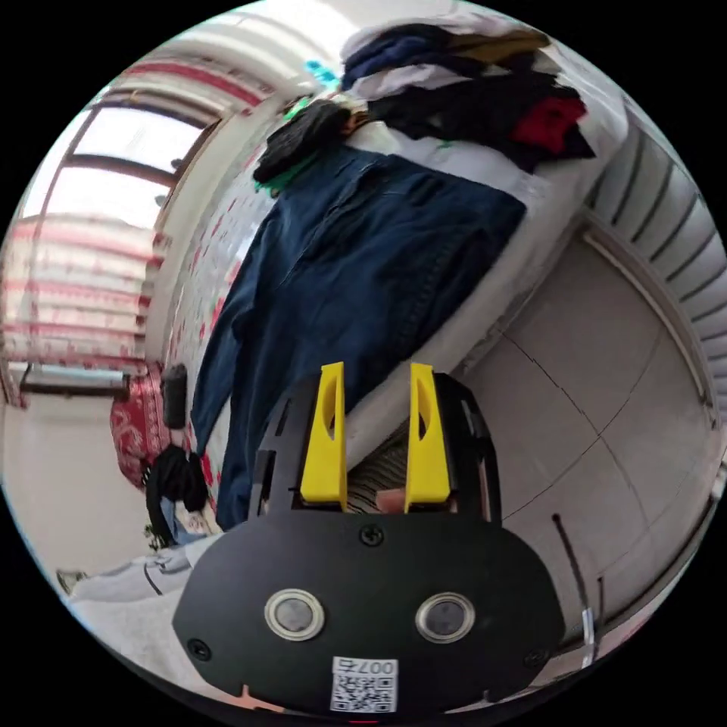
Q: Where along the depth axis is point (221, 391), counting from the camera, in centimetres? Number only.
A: 53.7
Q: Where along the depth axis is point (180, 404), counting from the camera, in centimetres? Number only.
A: 91.6
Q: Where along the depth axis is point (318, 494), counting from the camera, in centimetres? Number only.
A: 6.1
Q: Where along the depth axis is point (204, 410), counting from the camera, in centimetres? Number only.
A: 63.6
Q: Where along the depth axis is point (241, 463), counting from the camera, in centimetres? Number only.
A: 42.3
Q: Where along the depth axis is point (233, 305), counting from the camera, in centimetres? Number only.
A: 49.7
